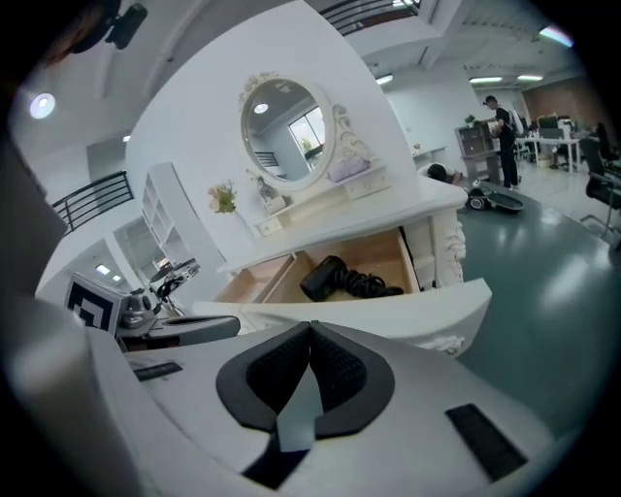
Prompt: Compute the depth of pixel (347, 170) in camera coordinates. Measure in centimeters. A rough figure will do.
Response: 51 cm

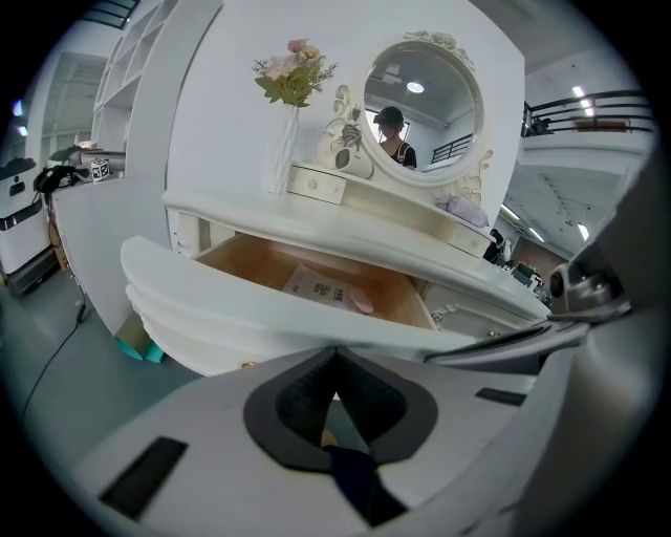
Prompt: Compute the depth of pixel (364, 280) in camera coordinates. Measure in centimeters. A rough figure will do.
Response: 34 cm

